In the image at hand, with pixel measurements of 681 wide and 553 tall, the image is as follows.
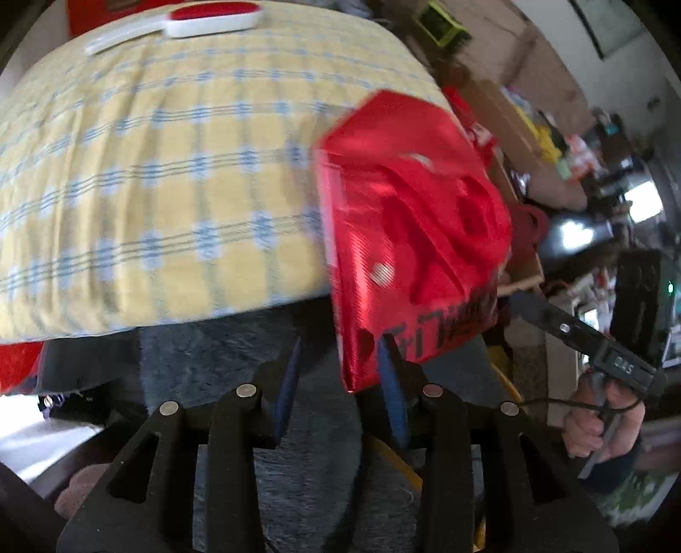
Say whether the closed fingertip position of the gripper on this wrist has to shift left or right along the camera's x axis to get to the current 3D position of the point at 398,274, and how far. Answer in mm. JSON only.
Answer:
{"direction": "right", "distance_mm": 34}

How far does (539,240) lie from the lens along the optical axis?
1.207 feet

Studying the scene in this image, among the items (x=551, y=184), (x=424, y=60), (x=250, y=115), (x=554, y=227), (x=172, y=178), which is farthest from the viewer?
(x=554, y=227)

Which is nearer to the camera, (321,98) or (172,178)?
(172,178)

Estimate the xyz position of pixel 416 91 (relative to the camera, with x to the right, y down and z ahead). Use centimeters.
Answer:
(9.4, -21.9, 24.9)

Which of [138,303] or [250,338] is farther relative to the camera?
[250,338]

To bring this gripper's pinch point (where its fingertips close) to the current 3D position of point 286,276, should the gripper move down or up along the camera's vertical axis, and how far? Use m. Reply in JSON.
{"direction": "up", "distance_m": 0.033}

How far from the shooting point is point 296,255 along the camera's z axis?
0.480 feet

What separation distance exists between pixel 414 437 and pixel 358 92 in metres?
0.263

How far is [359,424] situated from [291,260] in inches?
5.41

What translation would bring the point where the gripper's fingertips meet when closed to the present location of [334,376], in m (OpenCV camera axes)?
(-0.002, 0.039, 0.047)

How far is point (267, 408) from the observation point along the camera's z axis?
69mm

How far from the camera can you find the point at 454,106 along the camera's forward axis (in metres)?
0.382

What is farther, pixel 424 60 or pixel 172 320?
pixel 424 60

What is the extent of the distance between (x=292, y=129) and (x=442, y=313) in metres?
0.162

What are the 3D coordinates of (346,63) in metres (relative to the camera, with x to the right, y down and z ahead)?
(0.009, -0.228, 0.217)

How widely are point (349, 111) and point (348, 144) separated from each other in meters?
0.081

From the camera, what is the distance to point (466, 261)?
0.159 m

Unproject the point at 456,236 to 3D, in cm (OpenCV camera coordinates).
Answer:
(7.6, -2.4, 15.6)

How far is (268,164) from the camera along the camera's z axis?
15.4cm

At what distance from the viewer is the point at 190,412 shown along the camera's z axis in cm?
6.5

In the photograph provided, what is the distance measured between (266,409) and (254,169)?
0.136m

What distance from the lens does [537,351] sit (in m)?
0.656

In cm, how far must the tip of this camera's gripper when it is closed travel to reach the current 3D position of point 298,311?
5.2

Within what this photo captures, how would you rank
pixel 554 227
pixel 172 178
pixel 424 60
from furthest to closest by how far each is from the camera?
pixel 554 227
pixel 424 60
pixel 172 178

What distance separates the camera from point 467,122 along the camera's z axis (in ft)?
1.222

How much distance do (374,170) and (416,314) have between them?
86mm
